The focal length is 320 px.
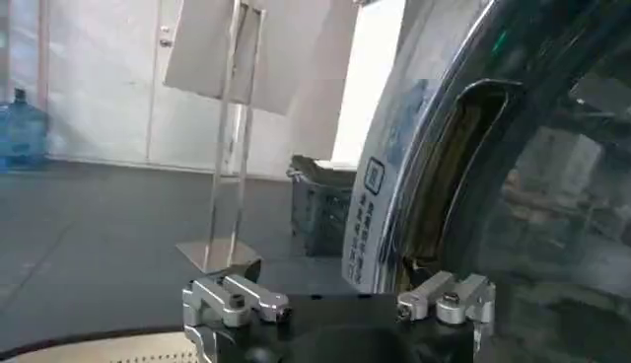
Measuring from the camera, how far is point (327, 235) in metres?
1.605
